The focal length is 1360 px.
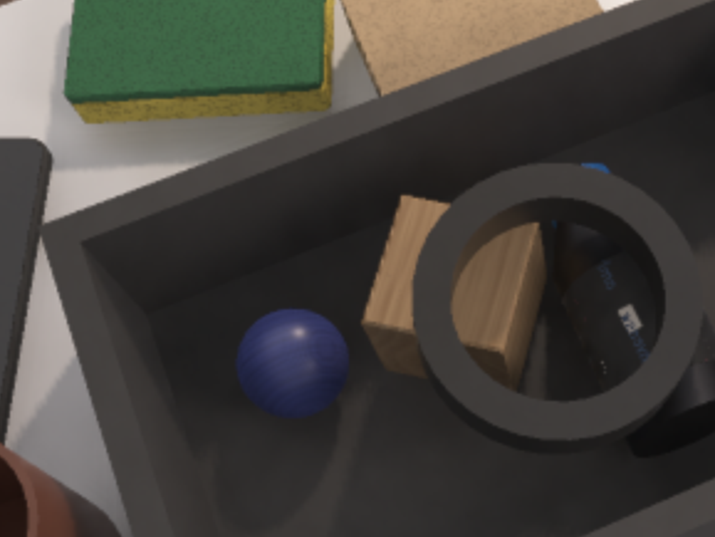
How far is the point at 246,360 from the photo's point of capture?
53.5 cm

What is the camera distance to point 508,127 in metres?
0.56

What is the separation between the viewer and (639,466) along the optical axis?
525mm

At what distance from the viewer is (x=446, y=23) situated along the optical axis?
23.03 inches

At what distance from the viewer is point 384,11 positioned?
1.945 ft

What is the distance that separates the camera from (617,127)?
0.58 meters

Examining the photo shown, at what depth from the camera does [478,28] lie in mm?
581

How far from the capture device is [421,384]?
55.6 cm
